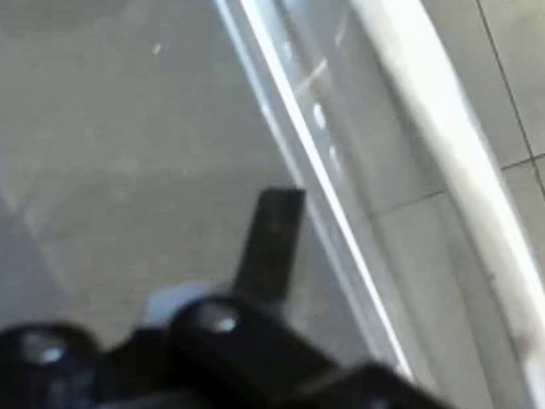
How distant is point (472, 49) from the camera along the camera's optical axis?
1118mm

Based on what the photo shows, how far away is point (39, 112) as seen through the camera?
11.28 inches

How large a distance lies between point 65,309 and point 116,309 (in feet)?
0.050

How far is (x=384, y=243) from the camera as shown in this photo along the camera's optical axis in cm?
34.4

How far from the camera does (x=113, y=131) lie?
28.7 cm

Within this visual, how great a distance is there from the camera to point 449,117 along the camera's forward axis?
0.383 m

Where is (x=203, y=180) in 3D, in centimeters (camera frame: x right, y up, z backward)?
(-2.0, 0.7, -29.1)

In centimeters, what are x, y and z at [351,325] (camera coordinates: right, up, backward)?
(2.5, -3.7, -30.4)

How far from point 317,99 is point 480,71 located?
84.8 centimetres

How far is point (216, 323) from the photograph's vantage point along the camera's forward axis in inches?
4.60

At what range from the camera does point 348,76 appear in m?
0.383

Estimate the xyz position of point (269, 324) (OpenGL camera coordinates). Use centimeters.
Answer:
(0.0, -1.4, -11.8)

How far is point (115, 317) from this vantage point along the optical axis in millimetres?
311

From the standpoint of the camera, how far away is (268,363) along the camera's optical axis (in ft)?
0.359
